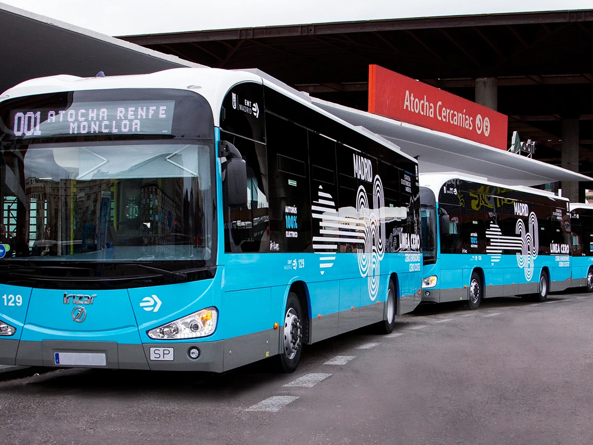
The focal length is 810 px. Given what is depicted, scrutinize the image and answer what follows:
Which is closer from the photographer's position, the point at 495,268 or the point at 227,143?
the point at 227,143

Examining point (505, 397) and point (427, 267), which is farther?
point (427, 267)

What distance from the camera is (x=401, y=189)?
1402 centimetres

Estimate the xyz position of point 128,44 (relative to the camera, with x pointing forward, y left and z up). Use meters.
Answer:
(13.84, 2.87, 3.04)

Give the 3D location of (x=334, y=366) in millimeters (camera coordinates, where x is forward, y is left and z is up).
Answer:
(9758, -459, -1740)

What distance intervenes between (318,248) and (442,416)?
3461 mm

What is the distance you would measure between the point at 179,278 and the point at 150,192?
80cm

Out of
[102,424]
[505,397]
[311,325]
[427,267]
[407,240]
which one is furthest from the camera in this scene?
[427,267]

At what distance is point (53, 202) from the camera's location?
723cm

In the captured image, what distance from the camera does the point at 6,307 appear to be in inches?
292

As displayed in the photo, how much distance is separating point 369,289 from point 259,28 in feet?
97.9

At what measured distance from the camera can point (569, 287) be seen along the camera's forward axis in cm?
2854

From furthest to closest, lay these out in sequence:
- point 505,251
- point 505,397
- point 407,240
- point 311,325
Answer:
1. point 505,251
2. point 407,240
3. point 311,325
4. point 505,397

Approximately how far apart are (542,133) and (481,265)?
4256 cm

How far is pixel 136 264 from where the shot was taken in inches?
277

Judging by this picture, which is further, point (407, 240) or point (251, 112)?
point (407, 240)

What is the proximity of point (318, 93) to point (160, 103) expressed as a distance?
47.1 meters

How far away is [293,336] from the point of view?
8.97 m

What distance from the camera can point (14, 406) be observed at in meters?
7.01

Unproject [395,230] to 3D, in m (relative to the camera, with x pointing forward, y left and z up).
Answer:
(13.43, -1.66, -0.13)

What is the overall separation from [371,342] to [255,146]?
5.25 metres

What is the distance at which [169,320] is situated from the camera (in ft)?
23.0

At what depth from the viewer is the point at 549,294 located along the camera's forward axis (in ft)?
96.7
